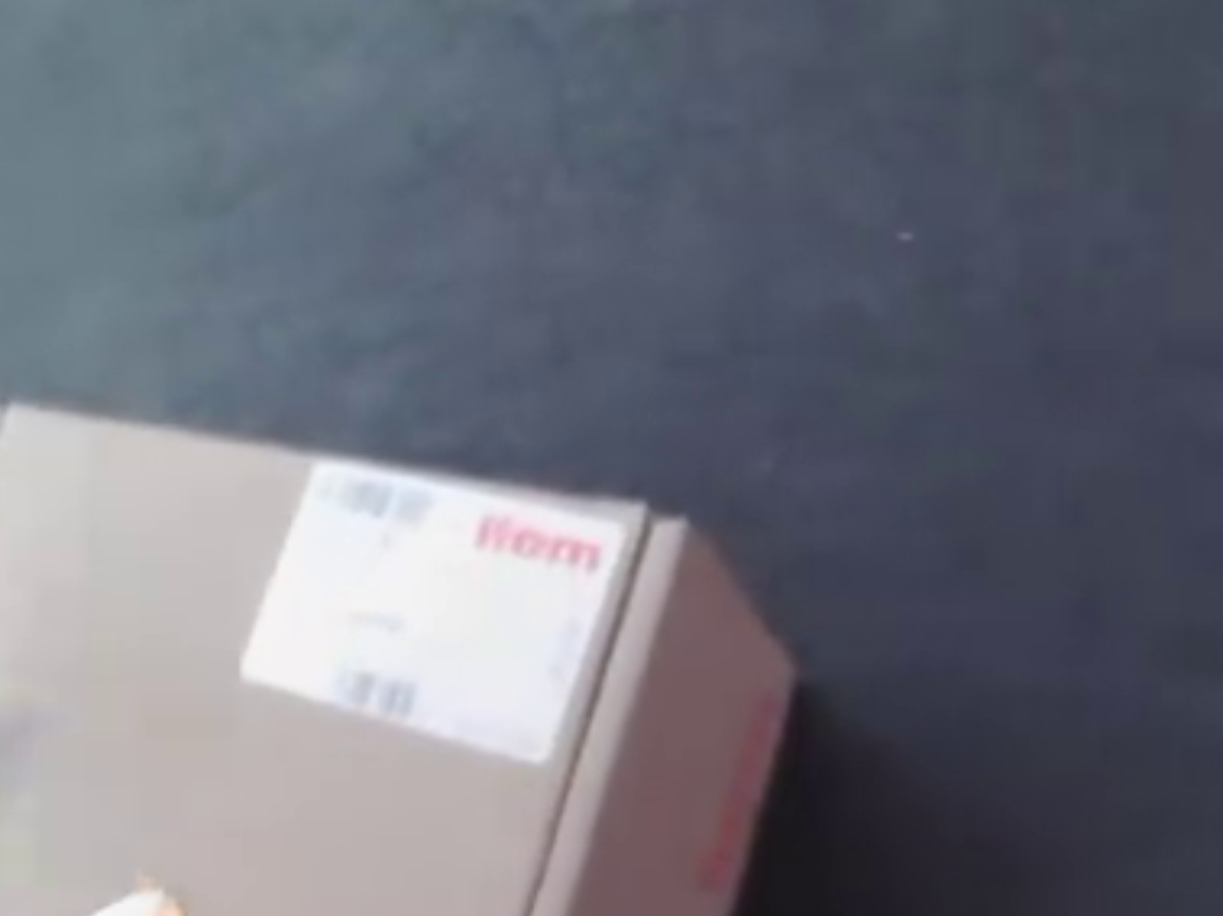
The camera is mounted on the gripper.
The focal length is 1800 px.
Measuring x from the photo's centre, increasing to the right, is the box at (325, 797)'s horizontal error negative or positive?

negative

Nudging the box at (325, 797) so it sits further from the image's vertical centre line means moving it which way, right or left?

left

